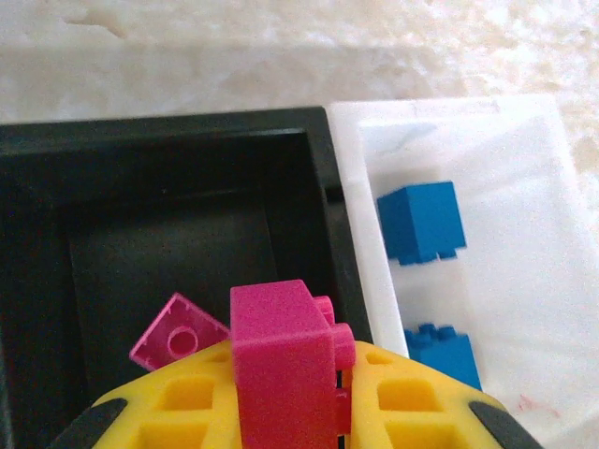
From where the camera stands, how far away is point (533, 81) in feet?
0.94

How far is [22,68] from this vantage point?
0.18 m

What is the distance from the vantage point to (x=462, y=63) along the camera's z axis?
0.877ft

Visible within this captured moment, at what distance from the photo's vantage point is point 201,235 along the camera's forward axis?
0.19 meters

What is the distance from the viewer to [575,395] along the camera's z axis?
0.18 metres

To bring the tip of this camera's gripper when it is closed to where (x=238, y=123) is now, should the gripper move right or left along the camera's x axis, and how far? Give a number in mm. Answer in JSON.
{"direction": "left", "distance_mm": 20}

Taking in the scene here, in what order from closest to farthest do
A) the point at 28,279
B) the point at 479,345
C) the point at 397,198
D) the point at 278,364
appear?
the point at 278,364, the point at 28,279, the point at 397,198, the point at 479,345

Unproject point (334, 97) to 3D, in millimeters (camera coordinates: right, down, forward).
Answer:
(26, -82, 231)

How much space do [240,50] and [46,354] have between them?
0.18m

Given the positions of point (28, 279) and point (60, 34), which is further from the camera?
point (60, 34)

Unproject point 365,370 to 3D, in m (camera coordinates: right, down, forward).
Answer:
(0.014, 0.029, 0.074)

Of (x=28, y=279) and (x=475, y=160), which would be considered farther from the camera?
(x=475, y=160)

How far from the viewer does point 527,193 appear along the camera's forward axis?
0.611ft

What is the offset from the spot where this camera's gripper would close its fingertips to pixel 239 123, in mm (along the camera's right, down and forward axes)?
(-20, -70, 35)

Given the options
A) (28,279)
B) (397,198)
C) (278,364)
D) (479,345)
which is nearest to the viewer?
(278,364)

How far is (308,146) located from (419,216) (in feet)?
0.30

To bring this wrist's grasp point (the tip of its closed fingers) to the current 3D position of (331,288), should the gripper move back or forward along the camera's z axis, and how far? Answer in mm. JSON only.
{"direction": "forward", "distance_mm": 42}

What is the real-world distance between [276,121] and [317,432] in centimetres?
10.1

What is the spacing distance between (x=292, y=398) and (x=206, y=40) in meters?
0.21

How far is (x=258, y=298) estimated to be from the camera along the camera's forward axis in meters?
0.08

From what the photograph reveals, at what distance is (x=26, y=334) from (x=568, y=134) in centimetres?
36.4

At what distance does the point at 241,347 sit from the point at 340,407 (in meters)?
0.02

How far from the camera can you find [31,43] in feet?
0.61

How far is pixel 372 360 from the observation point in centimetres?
8.1

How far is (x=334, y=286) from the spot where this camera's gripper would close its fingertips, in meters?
0.04

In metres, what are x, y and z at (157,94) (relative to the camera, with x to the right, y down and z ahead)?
(-0.074, -0.073, 0.200)
